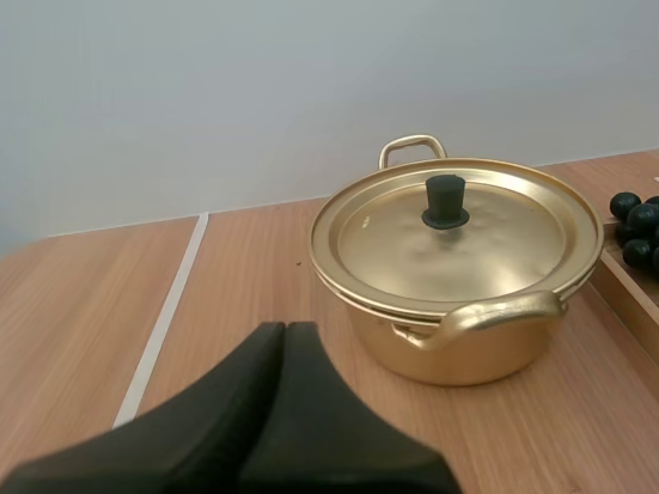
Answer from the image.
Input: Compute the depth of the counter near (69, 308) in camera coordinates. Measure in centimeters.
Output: Approximately 39.9 cm.
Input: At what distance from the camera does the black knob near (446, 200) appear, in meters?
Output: Close to 0.264 m.
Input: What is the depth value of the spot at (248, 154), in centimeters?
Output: I'd say 47.2 cm.
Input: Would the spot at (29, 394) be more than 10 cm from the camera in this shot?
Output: yes
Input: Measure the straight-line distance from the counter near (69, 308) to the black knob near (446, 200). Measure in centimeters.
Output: 32.6 cm
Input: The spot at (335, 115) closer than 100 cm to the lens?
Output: yes
